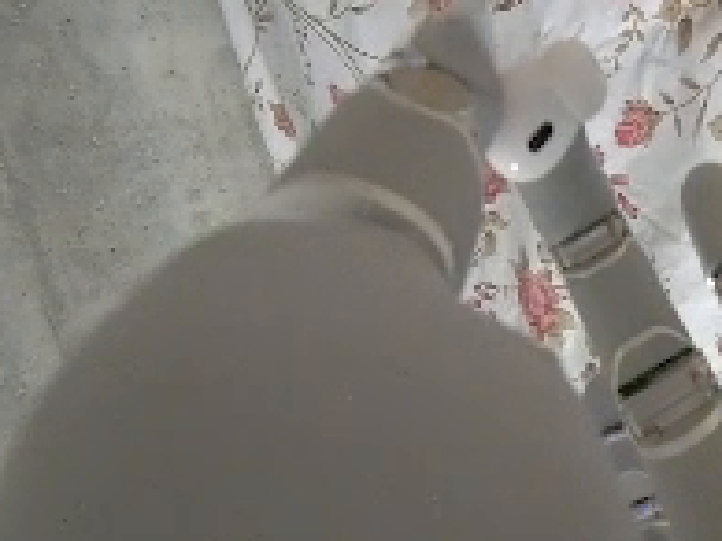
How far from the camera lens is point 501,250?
0.811m

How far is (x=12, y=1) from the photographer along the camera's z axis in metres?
0.974

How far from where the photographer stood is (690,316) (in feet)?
2.152

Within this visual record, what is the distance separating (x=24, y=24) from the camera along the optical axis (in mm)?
980

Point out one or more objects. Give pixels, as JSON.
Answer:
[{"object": "small white AirPod", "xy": [535, 116]}]

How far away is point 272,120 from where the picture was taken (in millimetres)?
1005

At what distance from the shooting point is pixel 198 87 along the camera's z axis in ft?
3.557

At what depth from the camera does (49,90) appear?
0.985 meters

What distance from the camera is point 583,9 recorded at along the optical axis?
67.1cm
